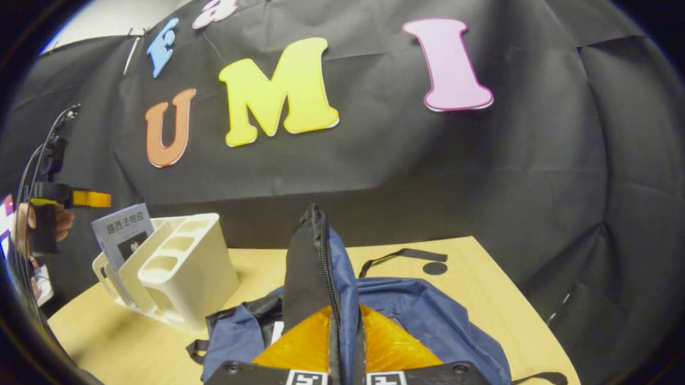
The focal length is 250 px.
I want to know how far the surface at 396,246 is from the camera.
25.1 inches

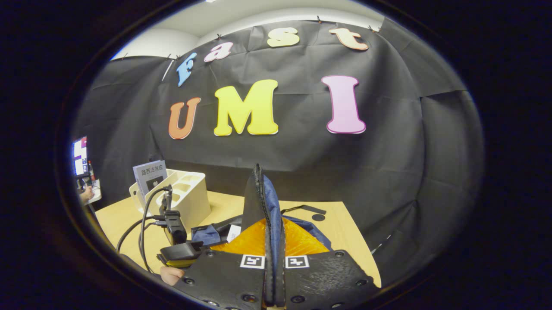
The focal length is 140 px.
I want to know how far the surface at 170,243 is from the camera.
11.9 inches

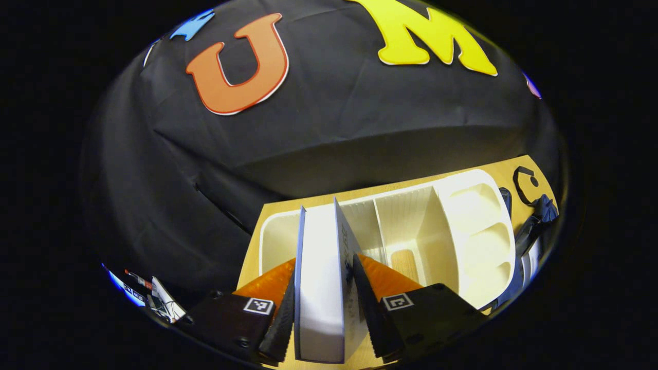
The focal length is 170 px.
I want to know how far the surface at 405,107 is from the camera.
10.5 inches

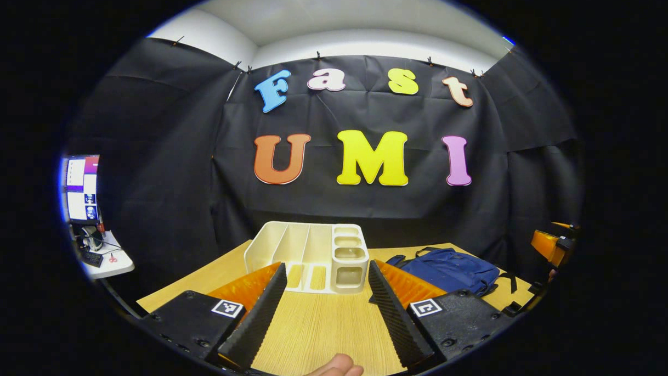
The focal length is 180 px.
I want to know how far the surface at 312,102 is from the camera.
33.3 inches

